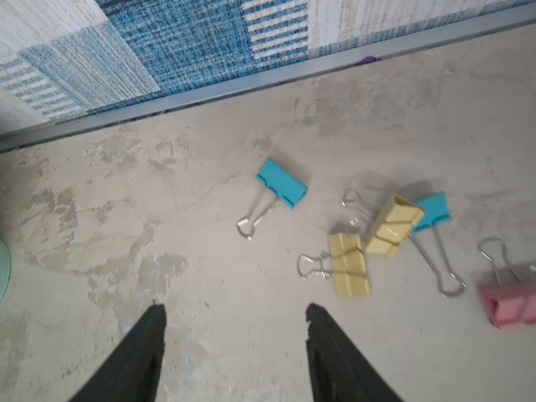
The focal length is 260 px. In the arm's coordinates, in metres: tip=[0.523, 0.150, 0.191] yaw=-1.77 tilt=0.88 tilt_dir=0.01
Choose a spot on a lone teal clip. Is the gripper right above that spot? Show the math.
Lone teal clip: pixel (281, 185)
Going straight down, the gripper lands at: (279, 304)
Error right in the picture: about 0.010 m
Error up in the picture: about 0.106 m
Picture right, in the arm's axes = (cos(yaw), sin(yaw)) = (cos(-1.77), sin(-1.77)) = (-0.198, -0.980)
Picture up, in the arm's axes = (-sin(yaw), cos(yaw)) = (0.980, -0.198)
Move = error right * picture right + error up * picture up = 0.010 * (-0.198, -0.980) + 0.106 * (0.980, -0.198) = (0.102, -0.031) m
Target = tip + move = (0.523, 0.150) + (0.102, -0.031) = (0.625, 0.119) m
Distance to move = sqrt(0.102^2 + (-0.031)^2) = 0.107 m
Lined up (within 0.02 m)? 0.107 >= 0.02, so no
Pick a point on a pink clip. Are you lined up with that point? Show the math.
Pink clip: pixel (527, 303)
Going straight down, the gripper lands at: (279, 304)
Error right in the picture: about 0.185 m
Error up in the picture: about 0.005 m
Picture right, in the arm's axes = (cos(yaw), sin(yaw)) = (cos(-1.77), sin(-1.77)) = (-0.198, -0.980)
Picture up, in the arm's axes = (-sin(yaw), cos(yaw)) = (0.980, -0.198)
Move = error right * picture right + error up * picture up = 0.185 * (-0.198, -0.980) + 0.005 * (0.980, -0.198) = (-0.032, -0.182) m
Target = tip + move = (0.523, 0.150) + (-0.032, -0.182) = (0.491, -0.032) m
Distance to move = sqrt((-0.032)^2 + (-0.182)^2) = 0.185 m
Lined up (within 0.02 m)? 0.185 >= 0.02, so no
